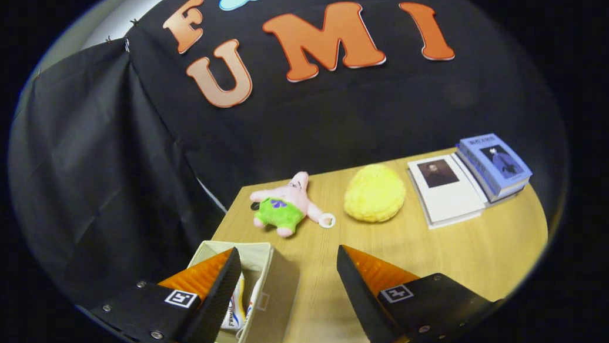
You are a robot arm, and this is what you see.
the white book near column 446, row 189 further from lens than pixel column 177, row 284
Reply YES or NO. YES
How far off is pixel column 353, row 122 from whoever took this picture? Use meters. It's about 0.68 meters away.
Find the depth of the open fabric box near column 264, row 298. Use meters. Roughly 0.24 meters.
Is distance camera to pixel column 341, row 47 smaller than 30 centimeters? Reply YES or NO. NO
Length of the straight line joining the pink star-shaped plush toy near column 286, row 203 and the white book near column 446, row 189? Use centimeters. I get 45 centimeters.
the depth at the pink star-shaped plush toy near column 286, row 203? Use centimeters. It's roughly 51 centimeters from the lens.
